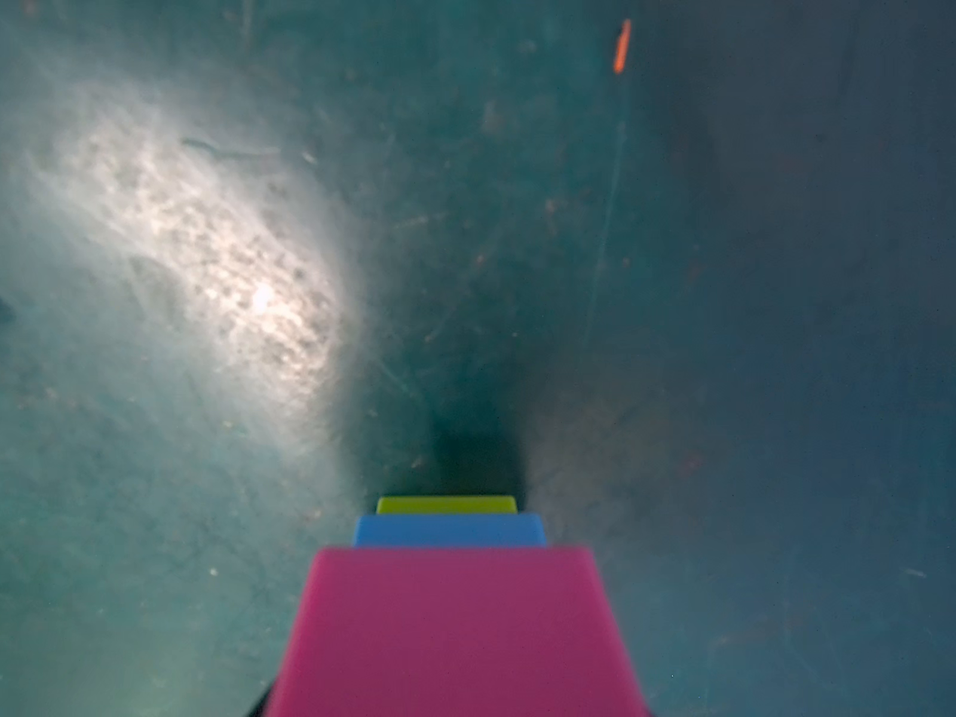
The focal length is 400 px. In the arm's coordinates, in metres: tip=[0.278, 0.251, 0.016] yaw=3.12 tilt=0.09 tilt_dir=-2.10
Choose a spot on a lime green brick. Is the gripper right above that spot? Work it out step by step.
Lime green brick: pixel (394, 503)
Going straight down, the gripper lands at: (454, 550)
Error right in the picture ≈ -0.014 m
Error up in the picture ≈ 0.021 m
Picture right, in the arm's axes = (cos(yaw), sin(yaw)) = (cos(3.12), sin(3.12)) = (-1.000, 0.022)
Picture up, in the arm's axes = (-sin(yaw), cos(yaw)) = (-0.022, -1.000)
Move = error right × picture right + error up × picture up = -0.014 × (-1.000, 0.022) + 0.021 × (-0.022, -1.000) = (0.014, -0.021) m
Target = tip + move = (0.278, 0.251) + (0.014, -0.021) = (0.292, 0.230) m
Distance to move = √(0.014² + (-0.021)²) = 0.025 m
Lined up (within 0.02 m)? 0.025 ≥ 0.02, so no
